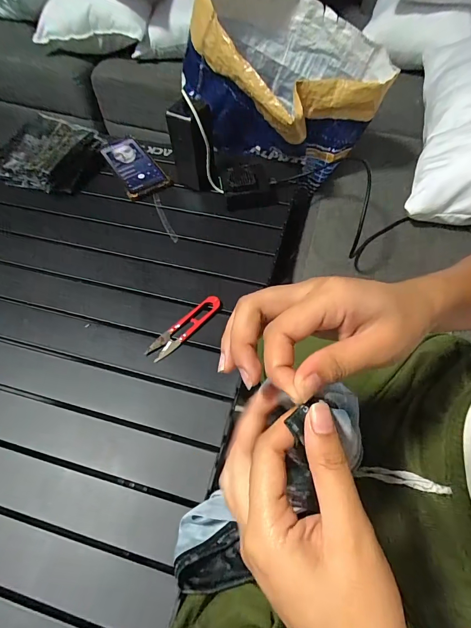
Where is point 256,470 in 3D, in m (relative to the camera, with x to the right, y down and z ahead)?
(0.010, 0.076, 0.167)

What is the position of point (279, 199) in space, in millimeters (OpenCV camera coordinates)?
(76, -196, 590)

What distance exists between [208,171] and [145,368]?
0.32 meters

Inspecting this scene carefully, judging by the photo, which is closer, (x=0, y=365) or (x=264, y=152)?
(x=0, y=365)

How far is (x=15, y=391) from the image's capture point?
1.407 ft

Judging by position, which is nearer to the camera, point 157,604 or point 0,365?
point 157,604

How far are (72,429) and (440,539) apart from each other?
14.89 inches

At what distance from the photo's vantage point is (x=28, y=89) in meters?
1.06

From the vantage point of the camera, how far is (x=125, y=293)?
50.1cm

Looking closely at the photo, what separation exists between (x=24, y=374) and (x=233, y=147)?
1.708 feet

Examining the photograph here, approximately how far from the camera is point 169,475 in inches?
14.87

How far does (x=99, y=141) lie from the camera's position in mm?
635

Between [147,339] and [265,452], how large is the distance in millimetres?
322

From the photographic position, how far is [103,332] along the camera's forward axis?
467 mm

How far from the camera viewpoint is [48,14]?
896 mm

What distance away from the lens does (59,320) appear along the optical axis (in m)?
0.48

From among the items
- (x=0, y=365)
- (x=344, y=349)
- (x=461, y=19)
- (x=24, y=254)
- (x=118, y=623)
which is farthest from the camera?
(x=461, y=19)

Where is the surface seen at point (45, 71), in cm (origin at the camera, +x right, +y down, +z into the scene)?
(-55.3, -70.6, 100.1)

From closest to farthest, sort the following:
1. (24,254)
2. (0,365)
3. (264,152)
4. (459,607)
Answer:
(459,607)
(0,365)
(24,254)
(264,152)

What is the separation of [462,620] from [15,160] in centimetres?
82.3

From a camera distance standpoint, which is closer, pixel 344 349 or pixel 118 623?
pixel 344 349

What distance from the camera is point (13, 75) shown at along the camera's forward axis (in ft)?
3.38

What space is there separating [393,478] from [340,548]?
0.20m
